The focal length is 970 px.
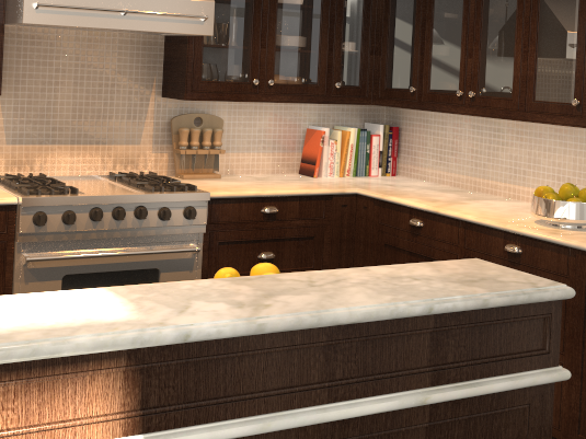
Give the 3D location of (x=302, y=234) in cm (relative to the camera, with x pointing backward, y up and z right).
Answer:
(-508, -8, 5)

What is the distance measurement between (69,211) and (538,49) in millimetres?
2266

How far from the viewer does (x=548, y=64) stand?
4393 millimetres

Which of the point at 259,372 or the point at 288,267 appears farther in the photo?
the point at 288,267

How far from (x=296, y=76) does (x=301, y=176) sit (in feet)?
2.05

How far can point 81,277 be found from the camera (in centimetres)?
450

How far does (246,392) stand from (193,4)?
3.05 m

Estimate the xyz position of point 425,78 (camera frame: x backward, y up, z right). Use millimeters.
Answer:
(-5150, 755, 713)

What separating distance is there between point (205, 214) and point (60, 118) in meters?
0.93

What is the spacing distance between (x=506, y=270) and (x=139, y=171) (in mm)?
3180

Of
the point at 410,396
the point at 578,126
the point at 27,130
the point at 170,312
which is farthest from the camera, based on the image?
the point at 27,130

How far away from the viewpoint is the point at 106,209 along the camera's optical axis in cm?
445

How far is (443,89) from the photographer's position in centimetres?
504

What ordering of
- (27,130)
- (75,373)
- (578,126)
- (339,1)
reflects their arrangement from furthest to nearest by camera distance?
(339,1) → (27,130) → (578,126) → (75,373)

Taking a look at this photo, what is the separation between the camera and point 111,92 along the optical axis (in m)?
5.04

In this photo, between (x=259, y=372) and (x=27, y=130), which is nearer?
(x=259, y=372)

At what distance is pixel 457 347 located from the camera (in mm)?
2094

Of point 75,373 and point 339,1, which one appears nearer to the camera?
point 75,373

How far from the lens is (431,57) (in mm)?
5103

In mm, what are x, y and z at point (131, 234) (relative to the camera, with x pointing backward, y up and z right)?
(-4537, -67, -745)

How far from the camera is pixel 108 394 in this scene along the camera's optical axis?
1.70 m

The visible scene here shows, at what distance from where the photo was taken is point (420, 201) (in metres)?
4.79

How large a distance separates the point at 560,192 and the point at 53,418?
3.05 m
